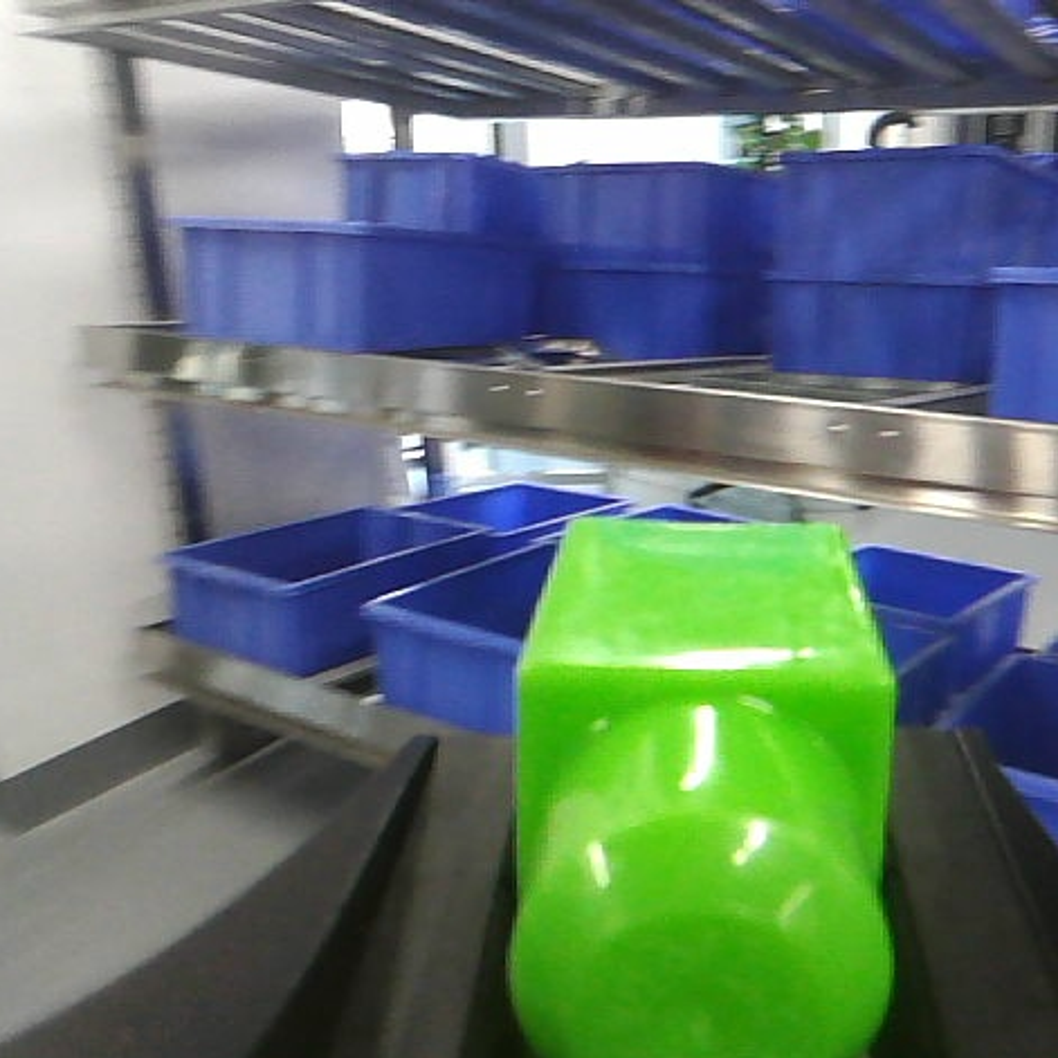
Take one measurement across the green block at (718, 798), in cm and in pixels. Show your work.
True size ≈ 3.2 cm
Edges: (515, 796), (888, 801)
Size in the image = √((888 − 515)² + (801 − 796)²) = 373 px
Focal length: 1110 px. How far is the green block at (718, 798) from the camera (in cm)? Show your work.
Distance from the camera = focal length × true size / size in the image = 1110 × 3.2 / 373 = 9.5 cm
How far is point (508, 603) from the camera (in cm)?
200.2
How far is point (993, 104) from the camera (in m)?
1.786
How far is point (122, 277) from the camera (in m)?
2.013
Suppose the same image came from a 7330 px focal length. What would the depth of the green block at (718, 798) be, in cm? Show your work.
Distance from the camera = focal length × true size / size in the image = 7330 × 3.2 / 373 = 62.9 cm
